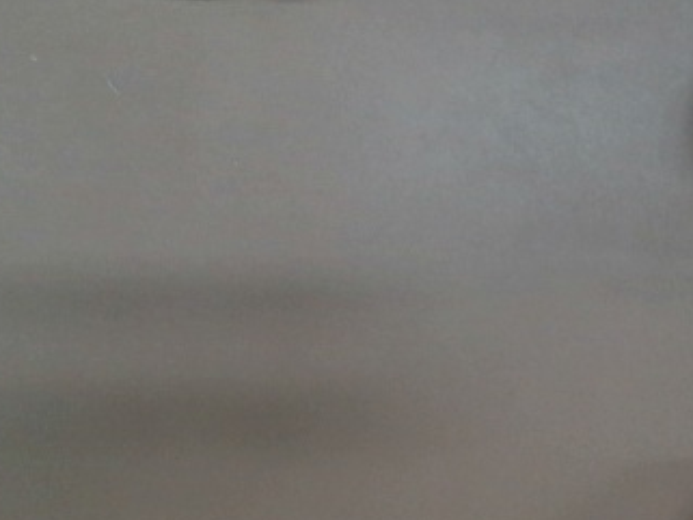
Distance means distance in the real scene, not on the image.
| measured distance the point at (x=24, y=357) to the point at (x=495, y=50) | 39 cm |
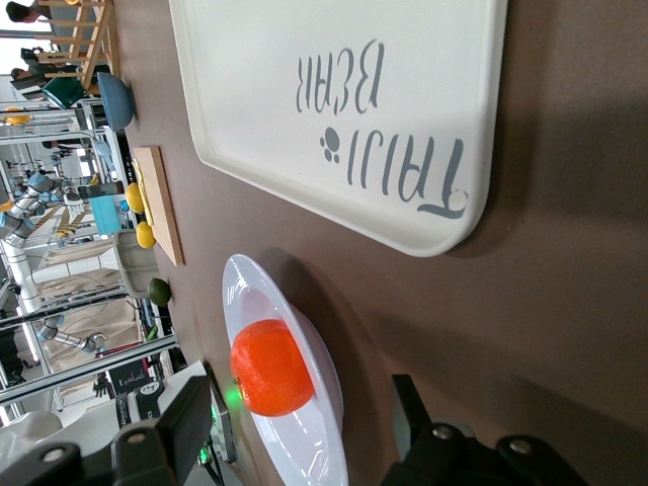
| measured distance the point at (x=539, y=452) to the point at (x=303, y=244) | 21 cm |
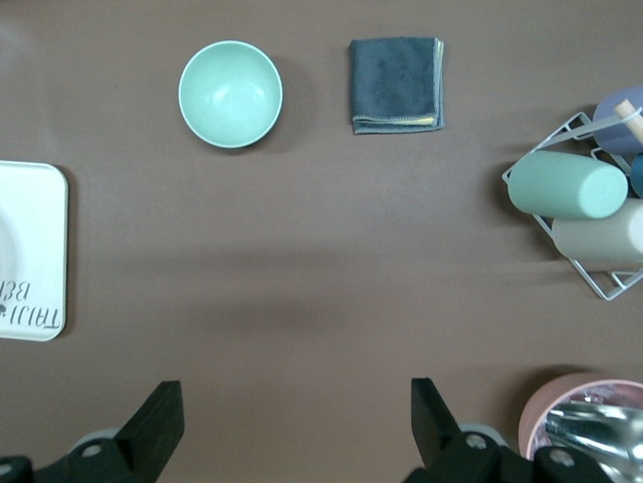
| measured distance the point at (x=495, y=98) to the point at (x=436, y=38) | 11 cm |
